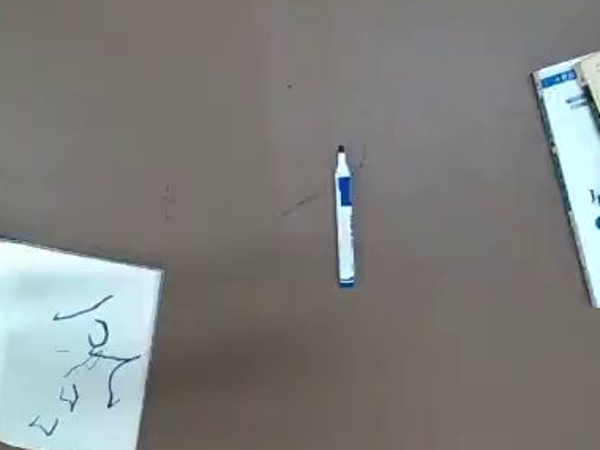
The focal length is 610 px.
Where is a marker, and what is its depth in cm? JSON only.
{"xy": [345, 218], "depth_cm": 59.4}
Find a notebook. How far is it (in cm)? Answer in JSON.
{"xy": [10, 337], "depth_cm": 61.9}
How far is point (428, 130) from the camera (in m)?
0.590
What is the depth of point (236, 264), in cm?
61.4
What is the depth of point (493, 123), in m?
0.588
